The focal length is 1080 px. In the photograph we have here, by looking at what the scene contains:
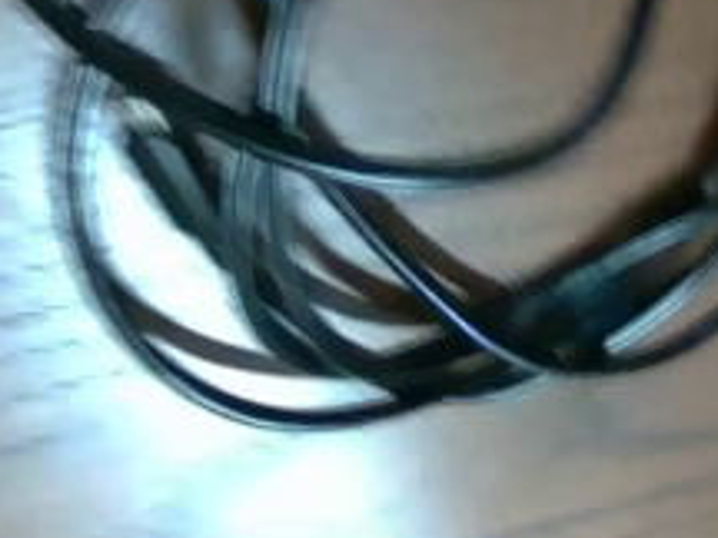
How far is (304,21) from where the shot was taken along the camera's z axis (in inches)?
6.64

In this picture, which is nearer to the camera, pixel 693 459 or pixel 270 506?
pixel 270 506

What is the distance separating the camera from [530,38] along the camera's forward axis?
0.183 meters

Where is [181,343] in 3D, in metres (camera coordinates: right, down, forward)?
(-0.032, 0.013, 0.194)

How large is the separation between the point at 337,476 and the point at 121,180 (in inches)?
3.23

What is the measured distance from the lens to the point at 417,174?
0.617 feet

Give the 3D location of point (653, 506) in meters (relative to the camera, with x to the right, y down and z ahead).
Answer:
(0.071, 0.057, 0.260)

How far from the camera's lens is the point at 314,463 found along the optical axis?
21.9cm

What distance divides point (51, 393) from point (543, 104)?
0.101 metres

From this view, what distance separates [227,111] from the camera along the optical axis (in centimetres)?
17.0

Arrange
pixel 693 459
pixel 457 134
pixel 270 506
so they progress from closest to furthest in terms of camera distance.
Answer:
1. pixel 457 134
2. pixel 270 506
3. pixel 693 459

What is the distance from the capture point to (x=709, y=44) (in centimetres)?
19.5

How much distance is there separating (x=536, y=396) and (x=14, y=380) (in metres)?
0.106

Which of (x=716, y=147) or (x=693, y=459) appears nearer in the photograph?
(x=716, y=147)

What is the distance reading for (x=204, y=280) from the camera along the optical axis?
0.620 feet

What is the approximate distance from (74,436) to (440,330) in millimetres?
71

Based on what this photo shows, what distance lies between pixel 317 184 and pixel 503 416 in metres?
0.074

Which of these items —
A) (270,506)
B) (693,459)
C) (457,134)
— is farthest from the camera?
(693,459)

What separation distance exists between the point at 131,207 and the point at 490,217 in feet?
0.215

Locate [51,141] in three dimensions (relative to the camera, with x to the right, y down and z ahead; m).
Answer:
(-0.047, -0.020, 0.167)

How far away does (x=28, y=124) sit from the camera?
165 millimetres

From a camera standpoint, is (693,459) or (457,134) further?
(693,459)

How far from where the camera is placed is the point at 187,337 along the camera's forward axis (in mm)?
194
